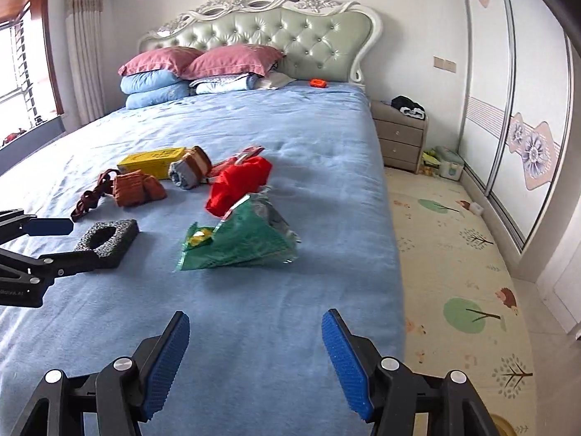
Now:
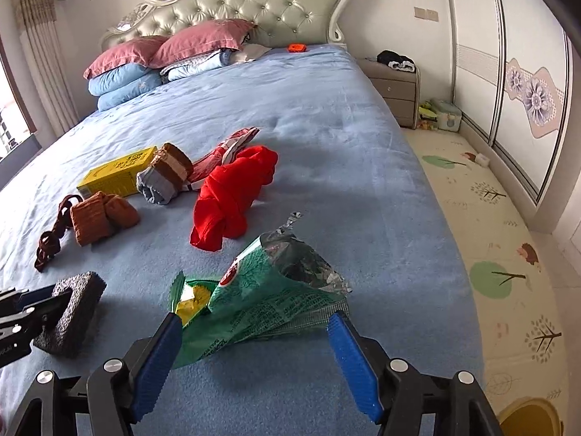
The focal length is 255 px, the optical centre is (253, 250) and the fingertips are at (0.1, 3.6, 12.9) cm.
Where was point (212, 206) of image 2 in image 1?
[223, 188]
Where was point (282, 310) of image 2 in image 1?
[257, 247]
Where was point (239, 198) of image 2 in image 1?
[242, 189]
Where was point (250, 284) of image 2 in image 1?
[239, 220]
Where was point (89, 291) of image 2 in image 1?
[130, 231]
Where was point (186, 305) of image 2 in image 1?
[196, 238]
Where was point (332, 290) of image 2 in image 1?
[288, 239]
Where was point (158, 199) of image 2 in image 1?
[183, 184]
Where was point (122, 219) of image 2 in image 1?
[154, 193]
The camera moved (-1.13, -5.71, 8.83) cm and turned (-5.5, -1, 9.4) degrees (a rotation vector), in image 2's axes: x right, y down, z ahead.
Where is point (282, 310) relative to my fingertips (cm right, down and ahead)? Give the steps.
In image 1: (257, 247)
Lens distortion: small
Without the rotation = (257, 247) rotated by (5.5, 1, -9.4) degrees = (259, 222)
Parallax in y = 222 - 310 = -88 px
Pixels from centre = 222 - 250 = -28 px
Depth = (focal length * move down - pixels from centre * move ahead) / parallax = (255 * (-5.71) - (-28) * 8.83) / (-88) = (-1456.05 - (-247.24)) / (-88) = -1208.81 / (-88) = 13.7 cm
Right of the camera = (x - centre x) * depth / focal length = (282 - 253) * 13.7 / 255 = 1.6 cm
Down from the camera = (y - centre y) * depth / focal length = (310 - 250) * 13.7 / 255 = 3.2 cm
Offset = (right, down, depth) - fingertips = (1.6, 3.2, 13.7) - (0.1, 3.6, 12.9) = (1.5, -0.4, 0.8) cm
Would closing now pinch that exact spot? maybe
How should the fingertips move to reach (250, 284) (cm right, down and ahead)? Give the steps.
In image 1: (239, 220)
Lens distortion: small
Without the rotation = (239, 220) rotated by (5.5, 1, -9.4) degrees = (236, 197)
Parallax in y = 197 - 284 = -87 px
Pixels from centre = 197 - 250 = -53 px
Depth = (focal length * move down - pixels from centre * move ahead) / parallax = (255 * (-5.71) - (-53) * 8.83) / (-87) = (-1456.05 - (-467.99)) / (-87) = -988.06 / (-87) = 11.4 cm
Right of the camera = (x - centre x) * depth / focal length = (250 - 253) * 11.4 / 255 = -0.1 cm
Down from the camera = (y - centre y) * depth / focal length = (284 - 250) * 11.4 / 255 = 1.5 cm
Offset = (right, down, depth) - fingertips = (-0.1, 1.5, 11.4) - (0.1, 3.6, 12.9) = (-0.2, -2.1, -1.5) cm
Would closing now pinch that exact spot? no
